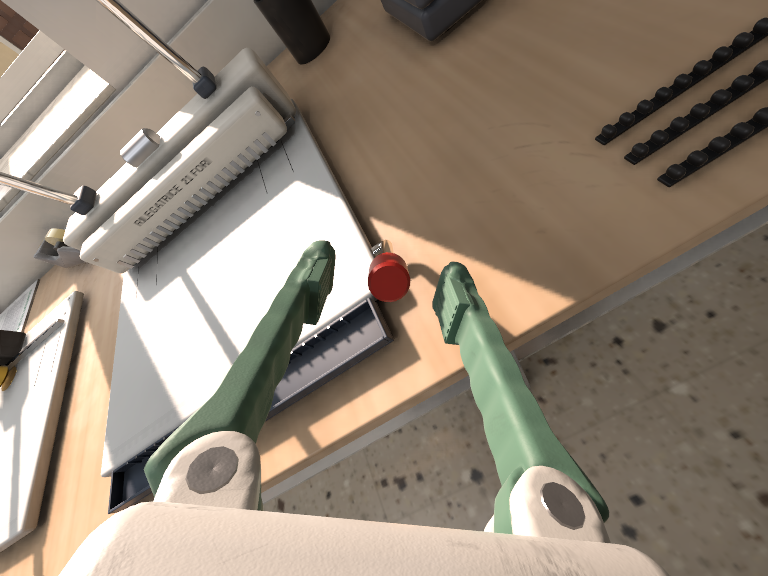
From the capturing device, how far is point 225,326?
32.3 centimetres

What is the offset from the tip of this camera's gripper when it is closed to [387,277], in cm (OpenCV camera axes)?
(0.1, 0.0, -1.1)

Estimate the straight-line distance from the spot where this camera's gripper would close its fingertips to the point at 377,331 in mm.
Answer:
86

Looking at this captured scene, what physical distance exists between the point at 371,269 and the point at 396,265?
0.047ft

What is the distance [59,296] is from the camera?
2.075 feet

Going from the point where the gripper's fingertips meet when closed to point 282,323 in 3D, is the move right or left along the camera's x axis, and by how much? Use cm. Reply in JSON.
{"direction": "left", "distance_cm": 3.8}

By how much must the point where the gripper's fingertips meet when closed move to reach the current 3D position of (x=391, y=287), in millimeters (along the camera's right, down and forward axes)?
(3, 5, -9)

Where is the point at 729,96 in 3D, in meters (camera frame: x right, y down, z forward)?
(0.226, -0.125, 0.198)

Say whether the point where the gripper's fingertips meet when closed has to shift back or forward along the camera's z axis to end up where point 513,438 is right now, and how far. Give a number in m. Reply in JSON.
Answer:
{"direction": "back", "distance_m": 0.087}

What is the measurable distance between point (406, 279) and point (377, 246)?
103 millimetres

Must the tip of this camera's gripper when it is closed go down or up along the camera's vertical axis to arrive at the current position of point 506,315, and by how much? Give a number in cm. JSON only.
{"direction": "down", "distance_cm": 2.5}

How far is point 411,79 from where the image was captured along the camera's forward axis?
1.212 feet

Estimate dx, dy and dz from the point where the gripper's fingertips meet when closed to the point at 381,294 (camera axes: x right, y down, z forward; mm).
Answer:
(-3, 9, -7)

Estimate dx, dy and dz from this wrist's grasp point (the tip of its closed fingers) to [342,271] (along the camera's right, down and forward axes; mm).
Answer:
(-39, -10, 101)

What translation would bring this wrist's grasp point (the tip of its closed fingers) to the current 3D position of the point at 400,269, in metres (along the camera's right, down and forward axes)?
(0.008, -0.004, -0.012)

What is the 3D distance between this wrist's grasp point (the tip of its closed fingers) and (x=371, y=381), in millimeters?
108

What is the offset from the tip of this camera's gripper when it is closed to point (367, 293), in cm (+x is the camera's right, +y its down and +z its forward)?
(-1.5, 1.0, 7.9)

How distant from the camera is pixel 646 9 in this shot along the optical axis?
0.259m

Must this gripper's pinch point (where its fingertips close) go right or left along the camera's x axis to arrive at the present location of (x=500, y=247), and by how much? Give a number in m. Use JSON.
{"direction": "right", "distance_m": 0.091}
